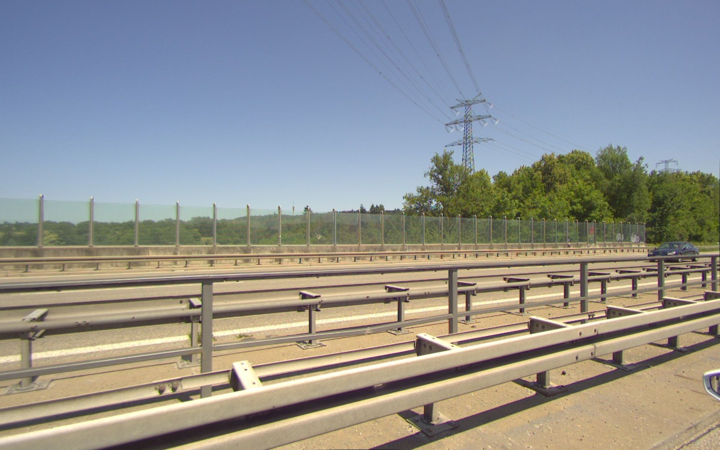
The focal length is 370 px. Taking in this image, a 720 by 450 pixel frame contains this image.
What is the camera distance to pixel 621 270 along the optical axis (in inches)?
346

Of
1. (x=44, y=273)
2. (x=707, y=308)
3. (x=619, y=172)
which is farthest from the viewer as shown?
(x=619, y=172)

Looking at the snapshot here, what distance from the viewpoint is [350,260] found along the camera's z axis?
24.7 m

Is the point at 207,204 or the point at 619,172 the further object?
the point at 619,172

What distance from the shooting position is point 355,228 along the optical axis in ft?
89.9

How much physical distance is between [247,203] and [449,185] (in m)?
46.1

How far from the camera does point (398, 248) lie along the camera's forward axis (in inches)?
1076

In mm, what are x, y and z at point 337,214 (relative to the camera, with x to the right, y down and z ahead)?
(-1797, -894, 26306)

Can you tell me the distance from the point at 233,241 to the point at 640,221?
173 feet

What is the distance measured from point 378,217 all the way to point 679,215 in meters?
64.4

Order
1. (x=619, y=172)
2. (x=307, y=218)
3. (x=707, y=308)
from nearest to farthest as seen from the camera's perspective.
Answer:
1. (x=707, y=308)
2. (x=307, y=218)
3. (x=619, y=172)

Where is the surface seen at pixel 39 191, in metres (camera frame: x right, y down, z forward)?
(-15.87, -1.69, 18.14)

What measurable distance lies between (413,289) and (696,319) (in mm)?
3295

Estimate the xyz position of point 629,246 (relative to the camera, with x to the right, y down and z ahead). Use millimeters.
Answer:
(32592, 2149, 45116)

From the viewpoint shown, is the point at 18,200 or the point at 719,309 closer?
the point at 719,309

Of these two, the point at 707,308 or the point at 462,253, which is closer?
the point at 707,308

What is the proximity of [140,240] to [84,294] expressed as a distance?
11.7 metres

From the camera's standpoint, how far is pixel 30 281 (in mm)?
13181

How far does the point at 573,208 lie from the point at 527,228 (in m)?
15.4

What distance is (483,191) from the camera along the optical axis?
204ft

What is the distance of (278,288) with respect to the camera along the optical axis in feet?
35.1

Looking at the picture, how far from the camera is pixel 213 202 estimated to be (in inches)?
871

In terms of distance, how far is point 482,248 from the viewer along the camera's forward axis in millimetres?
32042
